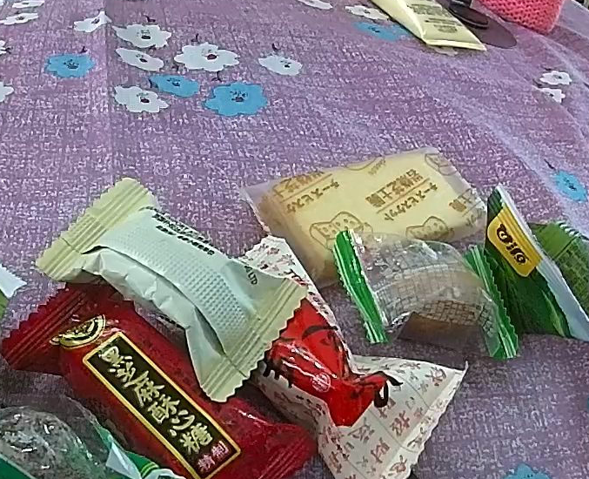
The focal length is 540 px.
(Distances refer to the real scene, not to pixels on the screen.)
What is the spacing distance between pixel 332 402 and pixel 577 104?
0.280 meters

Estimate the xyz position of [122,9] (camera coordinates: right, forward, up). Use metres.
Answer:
(-0.085, 0.262, 0.128)

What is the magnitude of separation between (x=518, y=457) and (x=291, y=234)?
9.0cm

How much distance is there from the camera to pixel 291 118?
211 millimetres

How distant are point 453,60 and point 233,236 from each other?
0.208 m

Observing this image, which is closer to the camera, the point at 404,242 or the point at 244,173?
the point at 404,242

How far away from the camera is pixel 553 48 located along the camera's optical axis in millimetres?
370

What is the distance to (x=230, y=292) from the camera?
0.110 m

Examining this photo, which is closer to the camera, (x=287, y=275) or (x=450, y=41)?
(x=287, y=275)

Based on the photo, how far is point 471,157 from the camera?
22.1 cm

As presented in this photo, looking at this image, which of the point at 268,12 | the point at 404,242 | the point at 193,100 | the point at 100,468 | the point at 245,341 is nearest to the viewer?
the point at 100,468

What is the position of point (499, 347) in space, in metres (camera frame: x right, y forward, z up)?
(0.057, 0.137, -0.027)

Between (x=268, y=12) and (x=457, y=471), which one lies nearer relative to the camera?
(x=457, y=471)

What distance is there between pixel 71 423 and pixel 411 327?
8.7 cm

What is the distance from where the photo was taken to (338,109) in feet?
0.740

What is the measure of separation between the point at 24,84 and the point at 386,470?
0.651 ft

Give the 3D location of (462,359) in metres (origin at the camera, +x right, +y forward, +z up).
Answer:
(0.049, 0.146, -0.032)

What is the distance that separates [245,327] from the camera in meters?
0.111

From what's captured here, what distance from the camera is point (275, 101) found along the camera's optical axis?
0.218 meters

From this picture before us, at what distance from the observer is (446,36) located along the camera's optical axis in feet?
0.992

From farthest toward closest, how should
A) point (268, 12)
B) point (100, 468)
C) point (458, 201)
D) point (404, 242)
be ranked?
1. point (268, 12)
2. point (458, 201)
3. point (404, 242)
4. point (100, 468)

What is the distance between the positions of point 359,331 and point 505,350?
42 millimetres

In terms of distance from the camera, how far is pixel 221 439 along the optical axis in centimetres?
9.9
